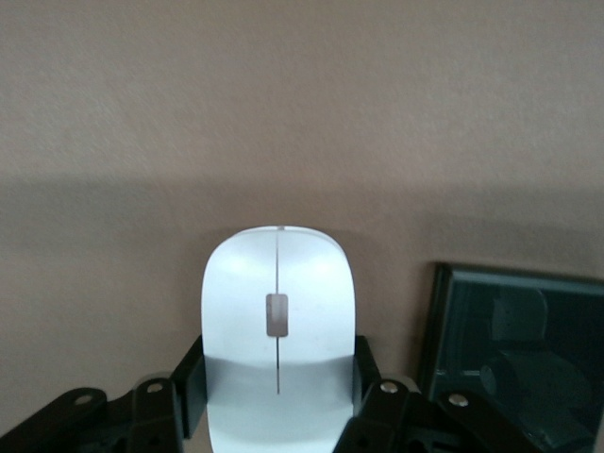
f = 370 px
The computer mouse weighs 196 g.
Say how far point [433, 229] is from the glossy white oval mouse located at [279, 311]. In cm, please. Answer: Around 6.9 centimeters.
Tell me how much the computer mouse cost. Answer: Can't tell from the photo.
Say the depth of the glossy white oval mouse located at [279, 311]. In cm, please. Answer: Around 13.5 centimeters.
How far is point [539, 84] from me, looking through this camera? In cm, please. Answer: Around 13.8 centimeters.
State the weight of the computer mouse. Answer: 196 g
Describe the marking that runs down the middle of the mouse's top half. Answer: A thin dark line
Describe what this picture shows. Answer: A white computer mouse sits between the black fingers of a gripper on a plain beige-brown surface, with a dark, glossy, flat-looking object at the right.
